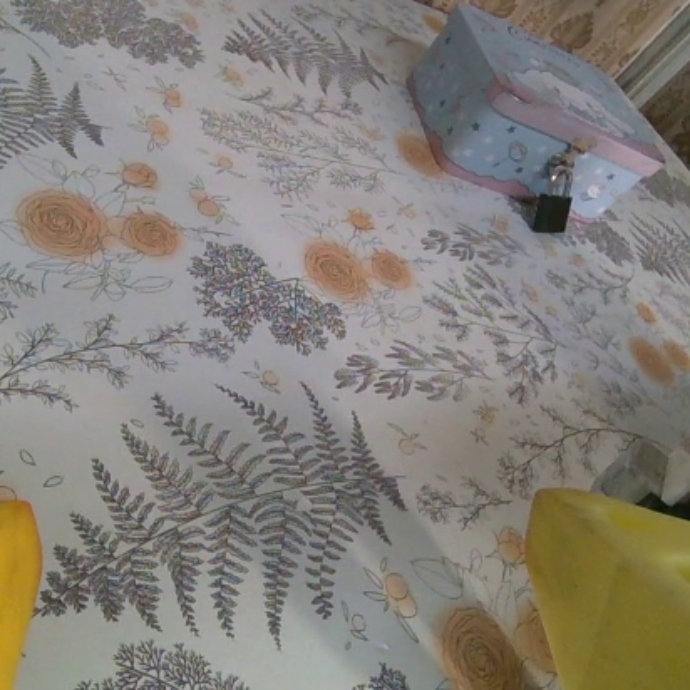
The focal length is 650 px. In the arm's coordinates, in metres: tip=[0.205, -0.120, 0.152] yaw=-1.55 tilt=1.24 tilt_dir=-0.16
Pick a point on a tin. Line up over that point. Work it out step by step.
Tin: at (491, 106)
Where the gripper would land: below the picture
Offset right in the picture: about 0.204 m
Offset up in the picture: about 0.359 m
Picture right, in the arm's axes = (cos(yaw), sin(yaw)) = (cos(-1.55), sin(-1.55)) = (0.021, -1.000)
Picture up, in the arm's axes = (-sin(yaw), cos(yaw)) = (1.000, 0.021)
Move = offset right * picture right + offset up * picture up = 0.204 * (0.021, -1.000) + 0.359 * (1.000, 0.021) = (0.363, -0.196) m
New position = tip + move = (0.205, -0.120) + (0.363, -0.196) = (0.568, -0.316) m
Length of the move = sqrt(0.363^2 + (-0.196)^2) = 0.413 m
Lined up before moving (within 0.02 m)? 0.413 >= 0.02, so no
